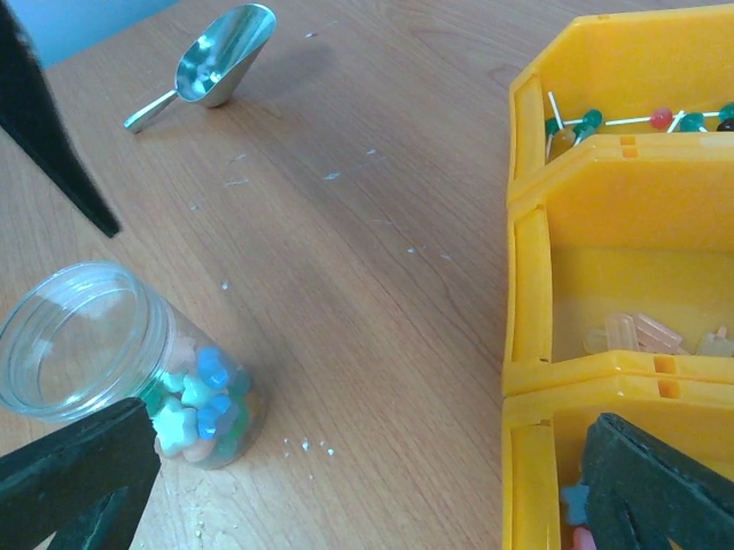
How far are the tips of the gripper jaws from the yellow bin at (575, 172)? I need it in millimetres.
199

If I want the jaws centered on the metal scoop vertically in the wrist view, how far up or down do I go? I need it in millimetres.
68 up

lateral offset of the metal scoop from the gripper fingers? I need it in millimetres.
153 to the left

